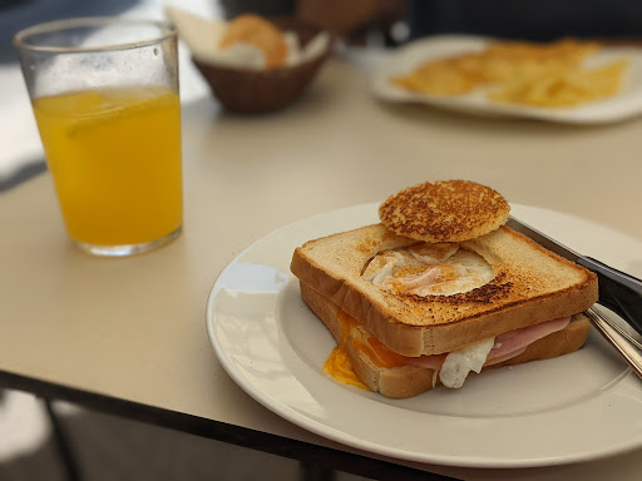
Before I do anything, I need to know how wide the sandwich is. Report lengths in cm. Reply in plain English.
Something like 9.2 cm.

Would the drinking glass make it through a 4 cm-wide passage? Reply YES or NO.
NO

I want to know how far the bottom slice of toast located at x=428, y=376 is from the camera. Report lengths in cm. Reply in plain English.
It's about 43.1 cm away.

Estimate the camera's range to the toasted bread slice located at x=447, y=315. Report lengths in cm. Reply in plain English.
It's 43.0 cm away.

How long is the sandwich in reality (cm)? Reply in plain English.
It measures roughly 13.6 cm.

